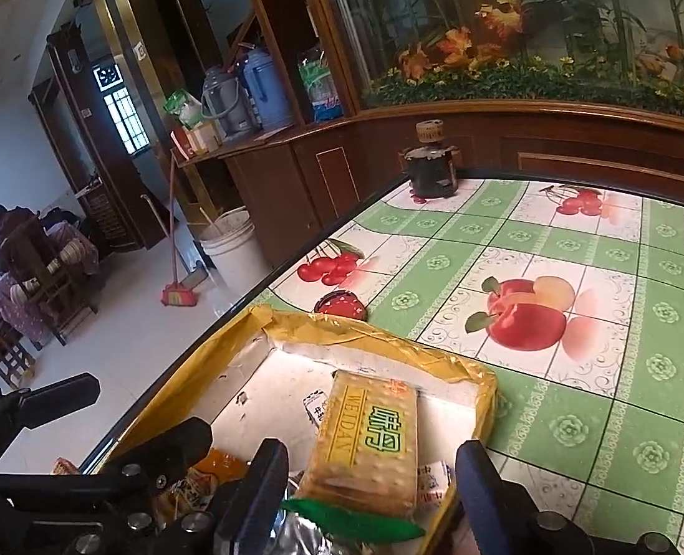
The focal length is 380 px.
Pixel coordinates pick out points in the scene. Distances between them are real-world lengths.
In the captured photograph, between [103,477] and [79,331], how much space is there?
3134mm

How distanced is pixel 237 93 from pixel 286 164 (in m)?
0.420

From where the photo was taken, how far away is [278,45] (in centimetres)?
124.1

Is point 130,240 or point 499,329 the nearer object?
point 499,329

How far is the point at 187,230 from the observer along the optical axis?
2.460 meters

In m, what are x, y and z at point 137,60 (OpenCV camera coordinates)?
(-1.075, -1.202, 1.584)

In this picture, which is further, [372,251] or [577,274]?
[372,251]

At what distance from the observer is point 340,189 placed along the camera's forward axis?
55.84 inches

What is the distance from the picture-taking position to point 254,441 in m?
0.228

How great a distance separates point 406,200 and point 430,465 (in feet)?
1.162

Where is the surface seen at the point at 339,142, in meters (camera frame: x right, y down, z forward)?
(-0.014, -0.487, 1.324)

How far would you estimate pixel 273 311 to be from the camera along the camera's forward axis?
263mm

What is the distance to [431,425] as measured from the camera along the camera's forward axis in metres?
0.197

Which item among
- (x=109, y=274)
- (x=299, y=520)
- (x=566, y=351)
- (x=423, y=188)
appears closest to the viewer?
(x=299, y=520)

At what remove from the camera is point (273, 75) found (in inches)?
52.66

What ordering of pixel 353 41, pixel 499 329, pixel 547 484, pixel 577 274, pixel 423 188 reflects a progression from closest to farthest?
pixel 547 484 → pixel 499 329 → pixel 577 274 → pixel 423 188 → pixel 353 41

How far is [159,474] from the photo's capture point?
0.110 metres

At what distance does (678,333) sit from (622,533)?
0.154 metres

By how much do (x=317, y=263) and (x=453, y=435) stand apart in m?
0.237

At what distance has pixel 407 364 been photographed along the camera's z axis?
0.216 m

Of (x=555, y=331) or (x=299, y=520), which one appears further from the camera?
(x=555, y=331)

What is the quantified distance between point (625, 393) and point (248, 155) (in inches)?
58.89

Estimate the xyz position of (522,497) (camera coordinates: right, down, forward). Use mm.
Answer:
(45, 53, 76)
